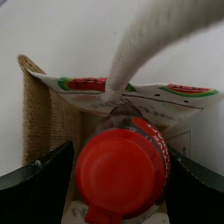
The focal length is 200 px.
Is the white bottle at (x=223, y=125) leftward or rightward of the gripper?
right

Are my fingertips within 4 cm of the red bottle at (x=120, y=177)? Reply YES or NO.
NO

